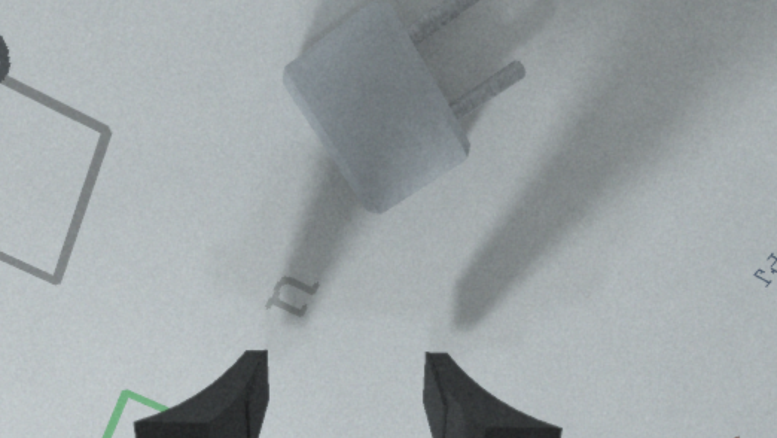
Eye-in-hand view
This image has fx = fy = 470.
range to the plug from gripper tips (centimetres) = 6.9
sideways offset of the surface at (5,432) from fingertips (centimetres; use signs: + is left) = 10.8
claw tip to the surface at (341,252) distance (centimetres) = 3.3
